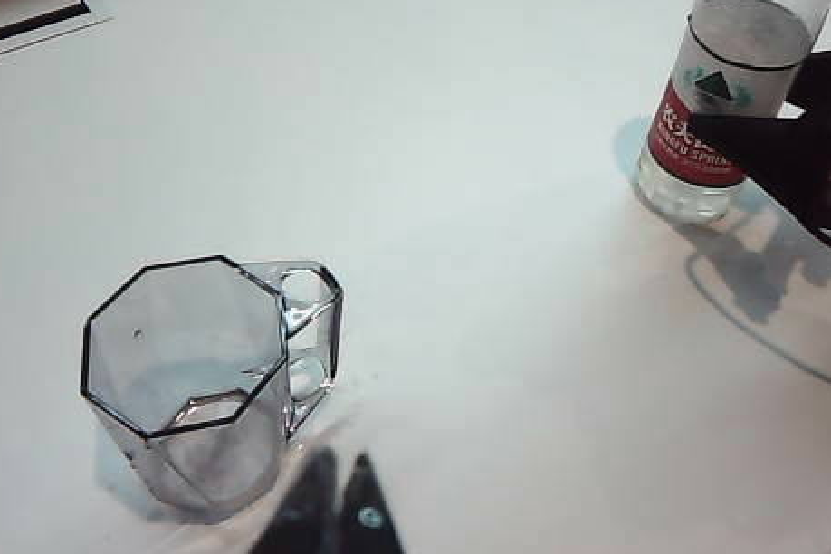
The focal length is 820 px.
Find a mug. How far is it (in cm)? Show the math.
Pixel: (212, 352)
Endpoints: (198, 510), (217, 255)
Span in the image = √((217 − 198)² + (510 − 255)²) = 256 px
Actual span ≈ 11.6 cm
Distance = focal length × actual span / span in the image = 820 × 11.6 / 256 = 37.2 cm
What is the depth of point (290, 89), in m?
0.576
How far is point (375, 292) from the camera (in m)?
0.465
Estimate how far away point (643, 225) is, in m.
0.510
